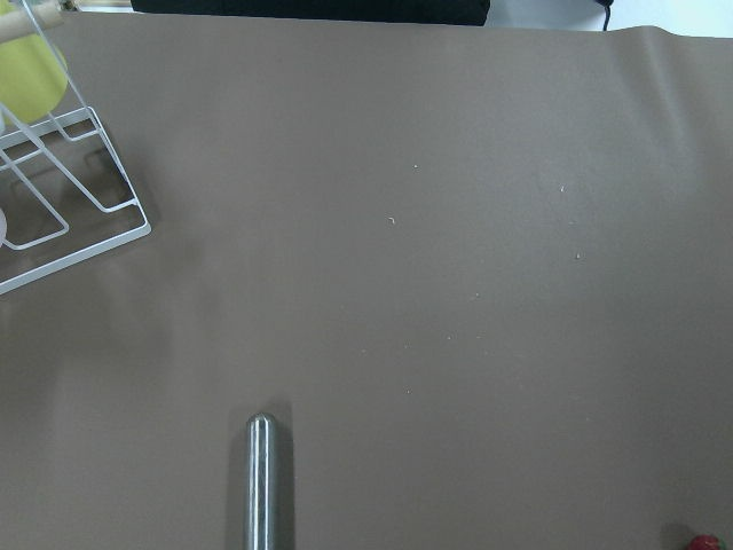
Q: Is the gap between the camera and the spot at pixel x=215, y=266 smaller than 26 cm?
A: No.
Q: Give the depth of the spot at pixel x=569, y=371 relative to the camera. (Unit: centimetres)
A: Maybe 46.1 cm.
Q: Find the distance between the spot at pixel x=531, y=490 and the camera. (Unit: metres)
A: It's 0.421 m away.
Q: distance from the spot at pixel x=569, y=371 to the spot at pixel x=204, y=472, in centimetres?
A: About 30.9 cm, straight-line.
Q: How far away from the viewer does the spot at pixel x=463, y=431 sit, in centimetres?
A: Maybe 43.0 cm.
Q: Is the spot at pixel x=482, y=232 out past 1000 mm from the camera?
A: No.
